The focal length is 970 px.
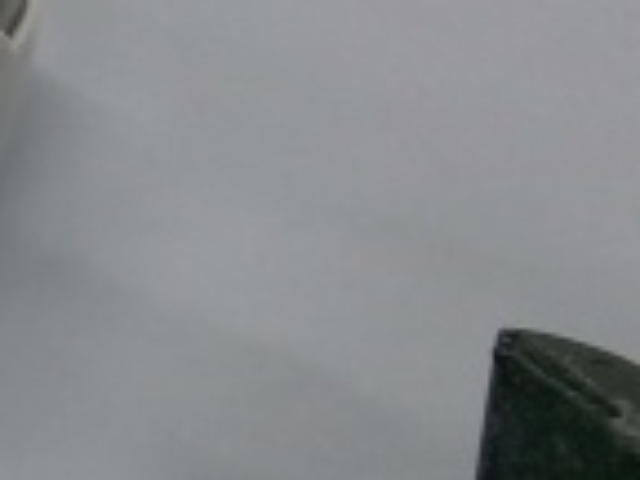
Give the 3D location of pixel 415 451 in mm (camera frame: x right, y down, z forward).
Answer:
(14, 32, 151)

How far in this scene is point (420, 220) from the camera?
0.169 m

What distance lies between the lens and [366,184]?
172mm

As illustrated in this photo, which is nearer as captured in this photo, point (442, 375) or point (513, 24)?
point (442, 375)

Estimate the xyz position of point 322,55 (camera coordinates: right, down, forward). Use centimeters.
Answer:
(-0.1, -3.3, 18.3)

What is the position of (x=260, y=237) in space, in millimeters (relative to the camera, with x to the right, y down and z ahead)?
(-10, 0, 166)

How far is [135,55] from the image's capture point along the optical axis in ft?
0.596

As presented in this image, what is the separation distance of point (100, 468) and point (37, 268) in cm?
3.7

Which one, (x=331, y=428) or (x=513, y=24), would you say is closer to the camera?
(x=331, y=428)

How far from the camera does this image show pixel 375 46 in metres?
0.185

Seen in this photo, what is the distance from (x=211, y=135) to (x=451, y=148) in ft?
0.133

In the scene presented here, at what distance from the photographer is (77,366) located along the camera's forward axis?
153mm

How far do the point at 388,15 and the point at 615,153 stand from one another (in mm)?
46

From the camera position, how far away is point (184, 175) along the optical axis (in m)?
0.170

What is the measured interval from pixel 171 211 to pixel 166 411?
0.118ft

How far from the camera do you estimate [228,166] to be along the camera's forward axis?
0.172m

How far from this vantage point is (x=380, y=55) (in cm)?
18.4

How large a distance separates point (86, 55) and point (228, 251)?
4.9 centimetres

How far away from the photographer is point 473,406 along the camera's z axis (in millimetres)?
155
